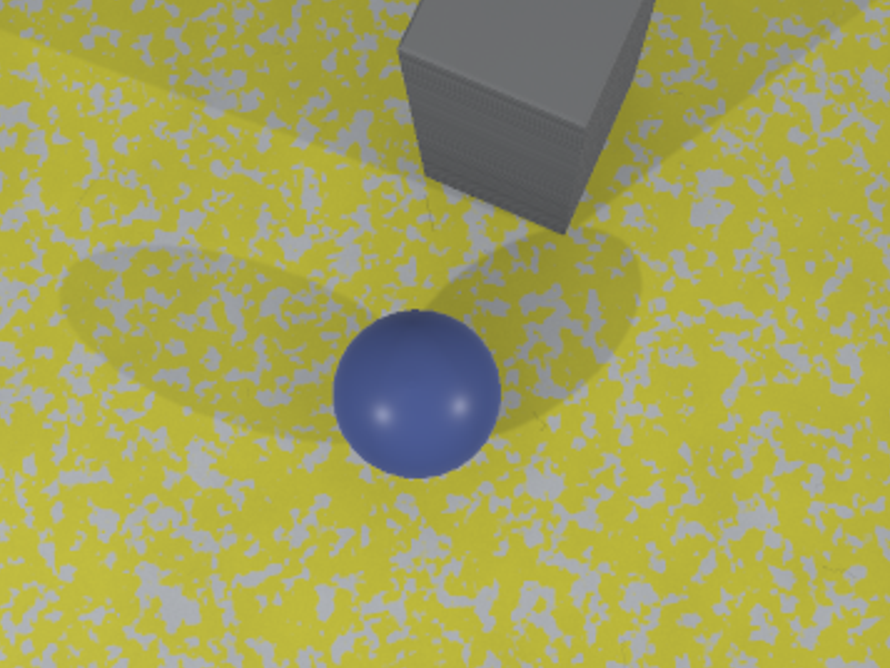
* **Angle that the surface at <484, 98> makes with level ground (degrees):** 89
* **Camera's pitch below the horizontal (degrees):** 81
